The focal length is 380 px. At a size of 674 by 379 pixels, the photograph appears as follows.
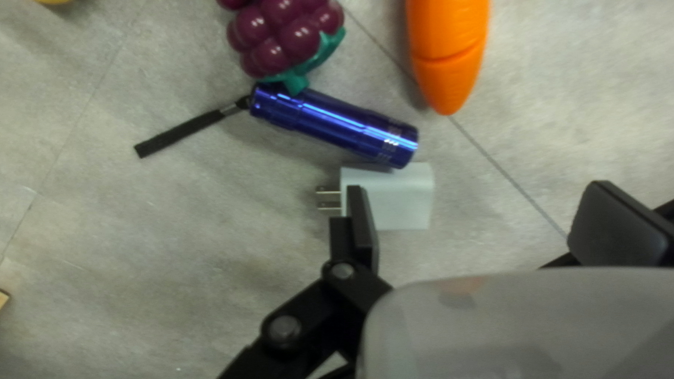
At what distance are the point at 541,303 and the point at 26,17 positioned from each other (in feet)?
0.80

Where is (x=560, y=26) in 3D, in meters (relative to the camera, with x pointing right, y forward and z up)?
(0.106, 0.178, 0.078)

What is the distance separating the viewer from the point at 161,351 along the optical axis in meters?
0.36

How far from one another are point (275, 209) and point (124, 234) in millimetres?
113

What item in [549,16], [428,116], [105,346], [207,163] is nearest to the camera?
[549,16]

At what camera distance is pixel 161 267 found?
0.29 meters

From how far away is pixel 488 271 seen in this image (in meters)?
0.28

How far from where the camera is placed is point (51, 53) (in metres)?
0.19

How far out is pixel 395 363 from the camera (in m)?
0.07

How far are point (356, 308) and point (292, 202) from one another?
0.16 metres

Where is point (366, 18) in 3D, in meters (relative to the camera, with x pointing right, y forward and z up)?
(0.015, 0.178, 0.082)

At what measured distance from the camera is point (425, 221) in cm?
23.4

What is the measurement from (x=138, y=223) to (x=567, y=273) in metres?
0.26

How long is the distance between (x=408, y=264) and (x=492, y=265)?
62 millimetres

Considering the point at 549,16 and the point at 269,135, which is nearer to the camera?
the point at 549,16

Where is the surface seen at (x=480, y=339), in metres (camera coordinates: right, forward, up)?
(0.026, 0.069, -0.027)

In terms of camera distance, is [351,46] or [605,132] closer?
[351,46]

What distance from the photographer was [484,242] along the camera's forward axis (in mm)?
264

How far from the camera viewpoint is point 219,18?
18.0cm

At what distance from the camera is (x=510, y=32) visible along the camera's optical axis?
0.591ft

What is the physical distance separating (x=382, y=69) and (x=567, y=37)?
89 millimetres

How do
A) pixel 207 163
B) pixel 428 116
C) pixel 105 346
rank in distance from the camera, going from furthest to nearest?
1. pixel 105 346
2. pixel 207 163
3. pixel 428 116

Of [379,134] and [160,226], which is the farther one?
[160,226]
